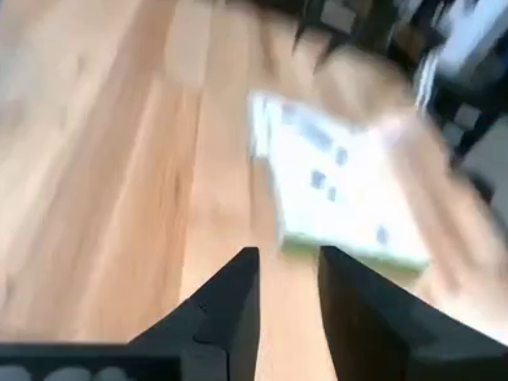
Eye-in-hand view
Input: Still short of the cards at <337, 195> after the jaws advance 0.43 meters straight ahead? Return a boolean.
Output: False
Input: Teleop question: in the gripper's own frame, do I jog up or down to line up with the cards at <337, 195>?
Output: Go down.
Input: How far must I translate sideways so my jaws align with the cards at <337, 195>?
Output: 0.055 meters to the right, more or less.
